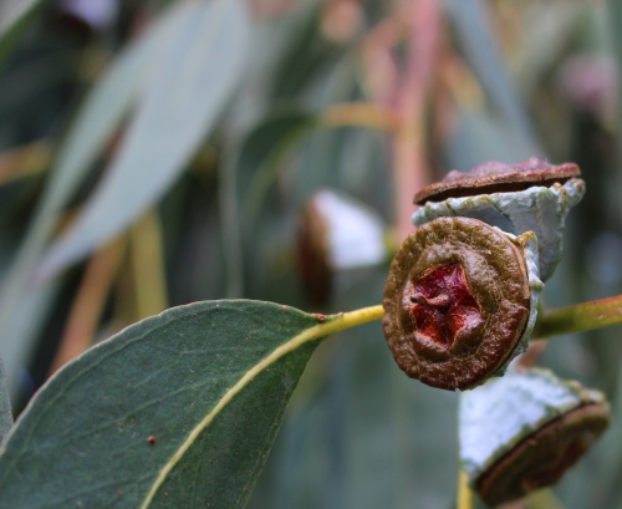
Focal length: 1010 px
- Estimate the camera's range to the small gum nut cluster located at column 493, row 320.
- 121 millimetres.
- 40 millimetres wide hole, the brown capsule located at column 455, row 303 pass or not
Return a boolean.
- True
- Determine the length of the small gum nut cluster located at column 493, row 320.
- 41 millimetres.
